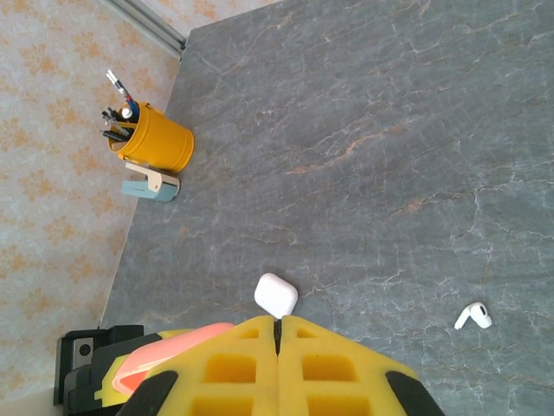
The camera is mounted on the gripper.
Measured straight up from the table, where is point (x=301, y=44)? Its height is 0.0 centimeters.
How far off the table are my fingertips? I'd estimate 29.3 centimeters.
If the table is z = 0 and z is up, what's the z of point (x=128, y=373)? Its height is 29.4 centimeters.
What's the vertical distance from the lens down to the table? The camera is at 37.6 centimeters.
